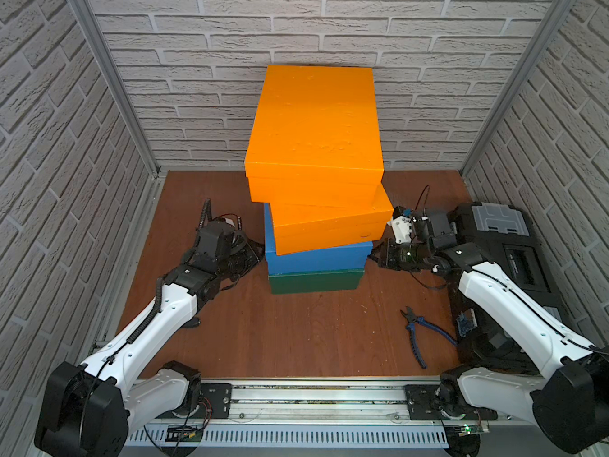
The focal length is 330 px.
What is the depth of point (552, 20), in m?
0.826
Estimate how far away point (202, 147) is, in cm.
119.1
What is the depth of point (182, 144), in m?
1.187
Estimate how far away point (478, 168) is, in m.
1.203
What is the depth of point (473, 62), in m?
0.954
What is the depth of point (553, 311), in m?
0.721
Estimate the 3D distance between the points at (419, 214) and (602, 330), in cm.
50.0
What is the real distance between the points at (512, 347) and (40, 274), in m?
1.016
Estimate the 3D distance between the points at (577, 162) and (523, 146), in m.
0.203
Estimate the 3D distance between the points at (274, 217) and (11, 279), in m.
0.526
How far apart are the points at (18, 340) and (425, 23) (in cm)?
119.8
